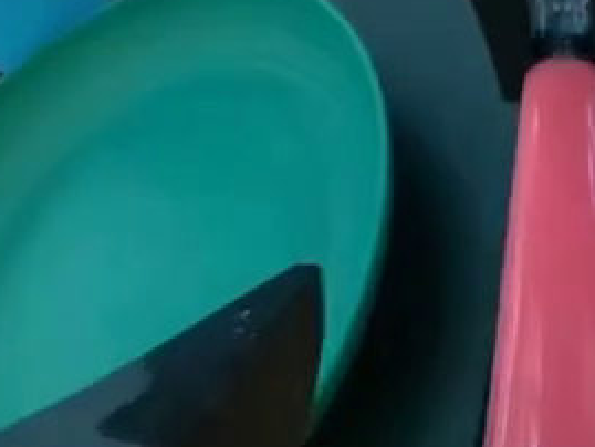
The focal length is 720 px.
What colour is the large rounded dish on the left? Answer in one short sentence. The dish is green.
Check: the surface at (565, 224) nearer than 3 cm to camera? No.
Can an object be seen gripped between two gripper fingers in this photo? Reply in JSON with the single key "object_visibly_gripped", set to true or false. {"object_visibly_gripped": false}
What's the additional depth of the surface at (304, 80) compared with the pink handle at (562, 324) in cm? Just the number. 20.8
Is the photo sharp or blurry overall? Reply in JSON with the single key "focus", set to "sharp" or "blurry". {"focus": "blurry"}
